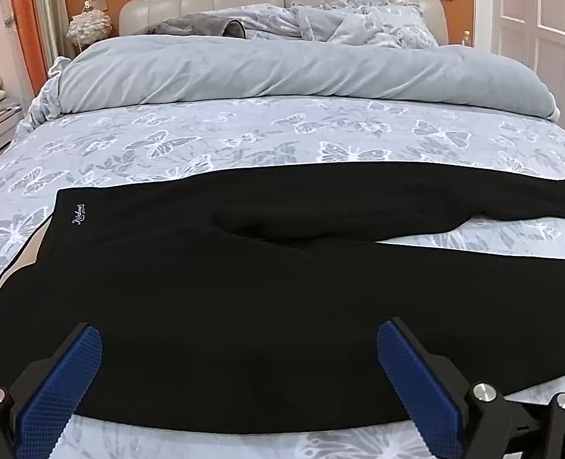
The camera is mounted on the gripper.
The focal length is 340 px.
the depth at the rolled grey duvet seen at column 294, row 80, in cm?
88.2

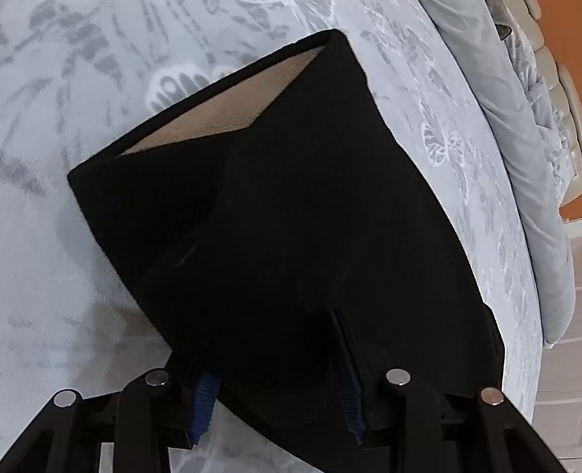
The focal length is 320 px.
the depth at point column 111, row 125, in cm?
11.2

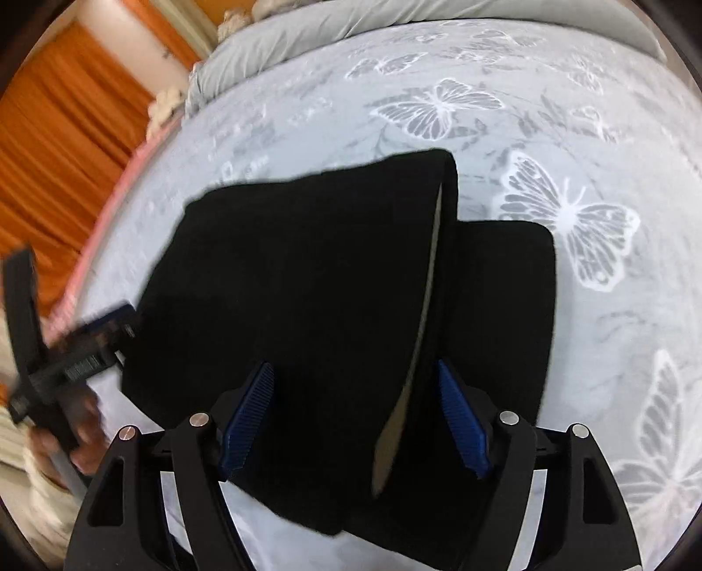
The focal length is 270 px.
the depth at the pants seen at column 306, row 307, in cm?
13.8

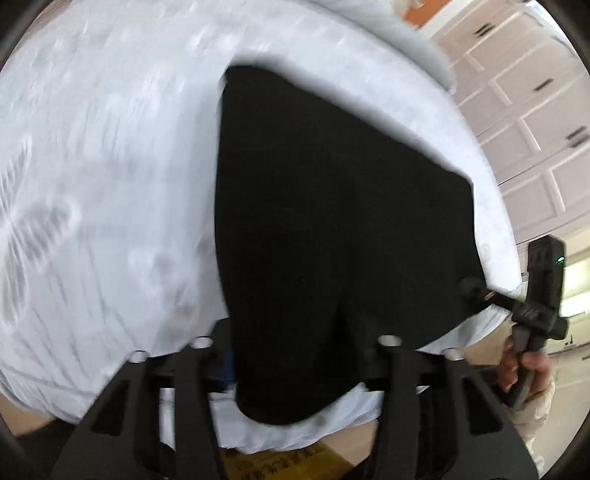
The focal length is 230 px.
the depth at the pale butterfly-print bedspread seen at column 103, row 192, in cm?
11.1

